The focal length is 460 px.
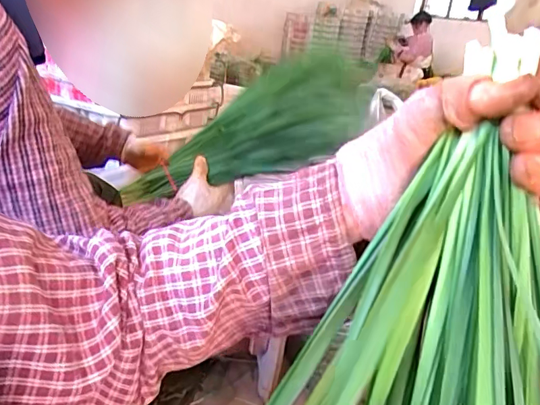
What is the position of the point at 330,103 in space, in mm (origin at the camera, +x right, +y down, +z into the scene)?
(97, -160, 749)

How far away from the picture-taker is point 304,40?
107.79 inches

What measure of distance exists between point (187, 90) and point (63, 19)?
15.81 inches

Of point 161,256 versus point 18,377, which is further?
point 161,256

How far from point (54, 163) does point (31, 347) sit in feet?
0.973

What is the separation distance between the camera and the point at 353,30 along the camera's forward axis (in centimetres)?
270.5

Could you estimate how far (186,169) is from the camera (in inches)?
31.98

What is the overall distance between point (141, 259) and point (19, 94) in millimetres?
262

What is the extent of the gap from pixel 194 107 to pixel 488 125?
1.335 metres

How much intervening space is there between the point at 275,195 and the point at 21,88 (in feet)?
1.086

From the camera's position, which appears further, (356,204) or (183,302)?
(183,302)

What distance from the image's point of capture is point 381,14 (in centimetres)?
244.4

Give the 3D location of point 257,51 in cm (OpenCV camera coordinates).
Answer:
(-7.2, -86.0, 263.2)

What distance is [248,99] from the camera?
2.593 feet

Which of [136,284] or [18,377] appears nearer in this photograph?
[18,377]

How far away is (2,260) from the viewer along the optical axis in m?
0.257

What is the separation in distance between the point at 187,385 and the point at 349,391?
0.774 meters

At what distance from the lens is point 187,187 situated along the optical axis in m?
0.758

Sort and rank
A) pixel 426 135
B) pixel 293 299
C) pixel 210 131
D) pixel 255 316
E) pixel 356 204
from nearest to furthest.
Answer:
pixel 426 135 → pixel 356 204 → pixel 293 299 → pixel 255 316 → pixel 210 131

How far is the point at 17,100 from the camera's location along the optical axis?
473mm

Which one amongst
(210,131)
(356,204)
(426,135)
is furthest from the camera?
(210,131)

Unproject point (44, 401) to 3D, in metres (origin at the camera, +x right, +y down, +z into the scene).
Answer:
(-0.136, 0.121, 0.276)

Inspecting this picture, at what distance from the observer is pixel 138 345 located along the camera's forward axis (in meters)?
0.332
